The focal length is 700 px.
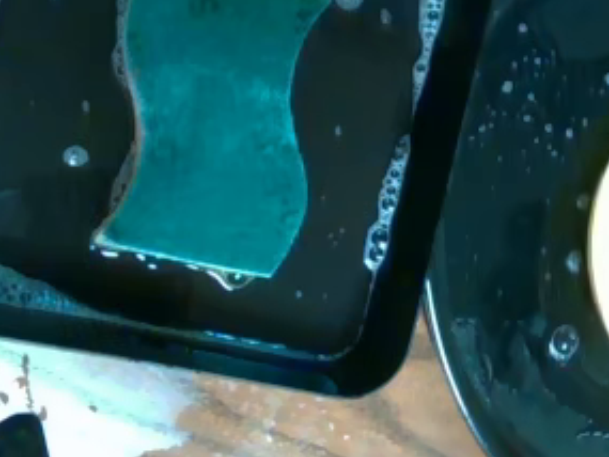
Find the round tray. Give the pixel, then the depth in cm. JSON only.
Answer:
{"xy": [522, 402], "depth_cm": 33.9}

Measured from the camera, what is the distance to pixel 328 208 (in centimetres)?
29.8

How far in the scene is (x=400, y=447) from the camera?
12.77 inches

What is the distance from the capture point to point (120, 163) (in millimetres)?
271

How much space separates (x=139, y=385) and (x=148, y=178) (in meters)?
0.08

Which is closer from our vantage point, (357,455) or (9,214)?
(9,214)

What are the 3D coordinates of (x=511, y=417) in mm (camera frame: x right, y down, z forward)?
(102, 93, 338)

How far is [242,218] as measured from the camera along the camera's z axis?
28.5cm

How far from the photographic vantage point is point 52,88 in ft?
0.86

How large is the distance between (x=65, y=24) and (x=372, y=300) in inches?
6.58

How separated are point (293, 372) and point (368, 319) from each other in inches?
1.60

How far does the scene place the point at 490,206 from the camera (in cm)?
32.6

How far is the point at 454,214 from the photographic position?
319mm

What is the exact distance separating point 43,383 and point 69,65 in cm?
12.2

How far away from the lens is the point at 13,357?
0.880 ft

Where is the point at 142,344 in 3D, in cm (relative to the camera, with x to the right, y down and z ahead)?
(-6.1, 4.4, 26.8)

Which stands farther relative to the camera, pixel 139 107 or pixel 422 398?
pixel 422 398

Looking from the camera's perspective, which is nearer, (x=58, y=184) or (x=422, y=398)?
(x=58, y=184)

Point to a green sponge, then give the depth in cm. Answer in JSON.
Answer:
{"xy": [206, 103], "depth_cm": 27.7}
